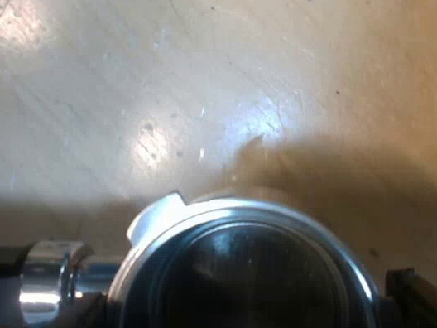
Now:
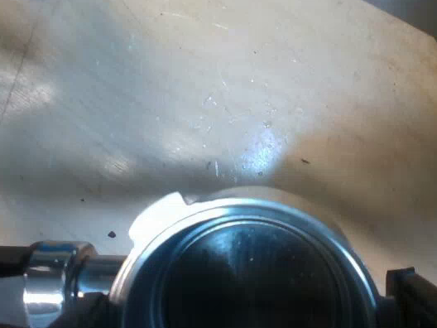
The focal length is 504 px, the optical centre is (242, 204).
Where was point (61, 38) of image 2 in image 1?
[58, 10]
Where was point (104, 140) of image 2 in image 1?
[97, 164]
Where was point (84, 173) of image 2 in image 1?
[61, 202]
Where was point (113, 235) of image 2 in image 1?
hidden
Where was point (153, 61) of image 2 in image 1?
[186, 72]
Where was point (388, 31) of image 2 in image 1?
out of view
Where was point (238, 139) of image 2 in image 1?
hidden
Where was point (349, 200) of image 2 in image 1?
hidden
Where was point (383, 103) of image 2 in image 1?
out of view
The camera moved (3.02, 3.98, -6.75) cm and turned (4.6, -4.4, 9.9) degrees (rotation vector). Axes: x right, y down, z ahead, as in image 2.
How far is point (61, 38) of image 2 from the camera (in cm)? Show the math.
Same point in image 1: (58, 10)
Lens distortion: small
Without the rotation = (58, 10) rotated by (-4.6, 4.4, -9.9) degrees = (79, 89)
Shift in y = 89 - 38 = 51 px
Pixels from centre = 89 - 204 = -115 px
Depth = (focal length * move down - pixels from centre * move ahead) / shift = (504 * 3.98 - (-115) * (-6.75)) / 51 = (2005.92 - 776.25) / 51 = 1229.67 / 51 = 24.1 cm
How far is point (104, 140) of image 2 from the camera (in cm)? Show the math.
Same point in image 1: (97, 164)
Lens distortion: small
Without the rotation = (97, 164) rotated by (-4.6, 4.4, -9.9) degrees = (137, 226)
Shift in y = 226 - 140 = 86 px
Pixels from centre = 226 - 204 = 22 px
Depth = (focal length * move down - pixels from centre * move ahead) / shift = (504 * 3.98 - 22 * (-6.75)) / 86 = (2005.92 - (-148.5)) / 86 = 2154.42 / 86 = 25.1 cm
